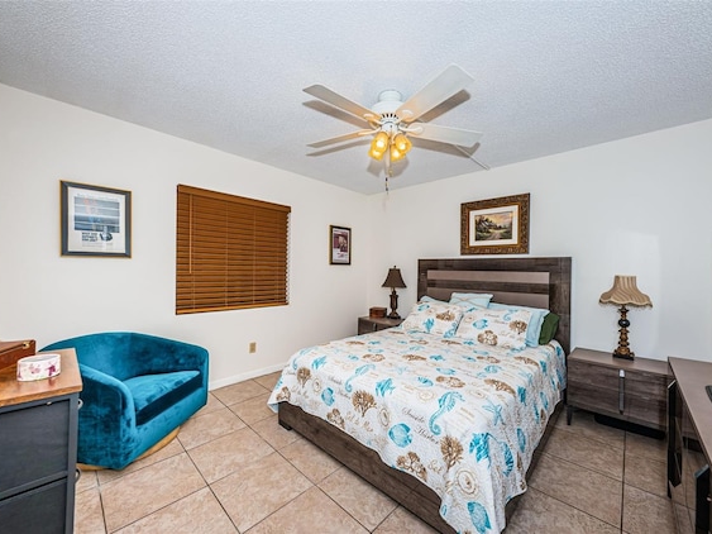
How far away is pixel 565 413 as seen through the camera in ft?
8.89

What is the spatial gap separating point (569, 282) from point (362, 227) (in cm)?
283

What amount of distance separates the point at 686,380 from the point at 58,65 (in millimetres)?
4001

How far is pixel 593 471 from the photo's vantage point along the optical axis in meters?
2.00

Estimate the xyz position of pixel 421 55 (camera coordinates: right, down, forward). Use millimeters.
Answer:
(365, -1167, 1694)

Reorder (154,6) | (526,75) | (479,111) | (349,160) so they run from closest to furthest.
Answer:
(154,6)
(526,75)
(479,111)
(349,160)

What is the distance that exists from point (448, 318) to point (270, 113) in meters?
2.48

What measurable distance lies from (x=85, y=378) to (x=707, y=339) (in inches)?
173

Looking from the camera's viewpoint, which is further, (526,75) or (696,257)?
(696,257)

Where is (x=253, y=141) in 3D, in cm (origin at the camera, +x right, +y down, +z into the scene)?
(-97, -120, 298)

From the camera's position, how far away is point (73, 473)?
1199 mm

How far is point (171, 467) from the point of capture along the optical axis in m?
2.08

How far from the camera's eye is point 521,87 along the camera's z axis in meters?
1.99

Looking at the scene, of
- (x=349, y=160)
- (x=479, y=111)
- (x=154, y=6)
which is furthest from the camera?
(x=349, y=160)

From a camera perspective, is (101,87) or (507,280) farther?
(507,280)

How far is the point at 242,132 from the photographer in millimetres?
2794

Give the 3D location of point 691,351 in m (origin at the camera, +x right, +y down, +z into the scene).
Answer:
(2.72, 0.68, 2.42)

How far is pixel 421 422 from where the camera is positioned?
1609 mm

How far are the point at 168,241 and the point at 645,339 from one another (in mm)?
4405

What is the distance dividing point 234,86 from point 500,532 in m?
2.88

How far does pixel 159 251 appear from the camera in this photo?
2937 millimetres

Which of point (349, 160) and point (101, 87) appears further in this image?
point (349, 160)

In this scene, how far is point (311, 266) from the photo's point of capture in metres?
4.19
